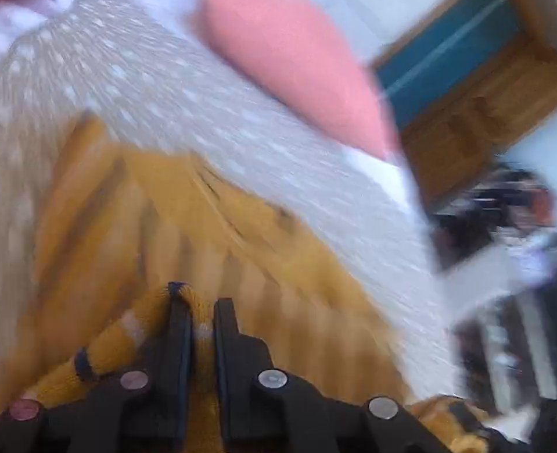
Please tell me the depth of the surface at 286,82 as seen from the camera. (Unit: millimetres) 494
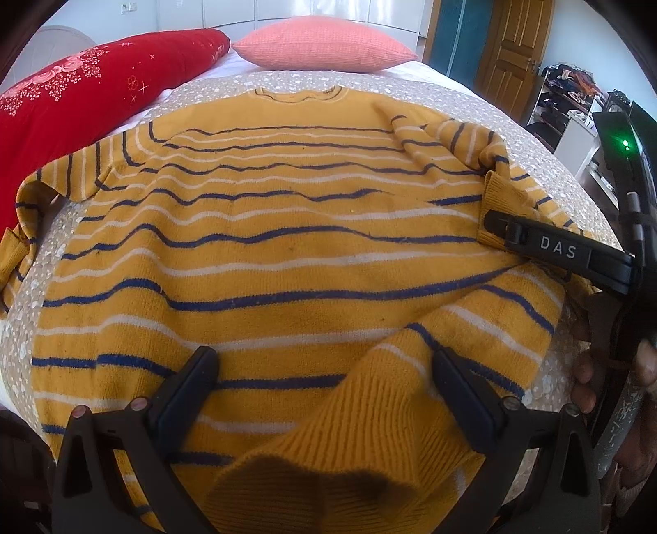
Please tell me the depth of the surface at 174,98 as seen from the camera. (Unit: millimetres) 319
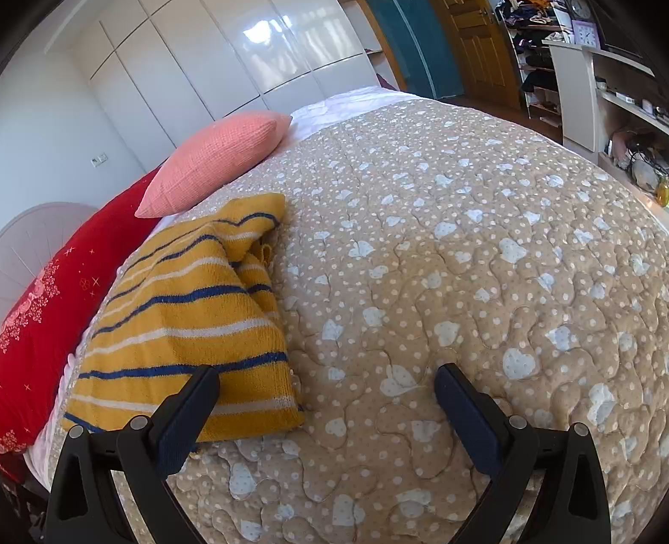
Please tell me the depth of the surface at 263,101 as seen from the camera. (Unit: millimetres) 1564
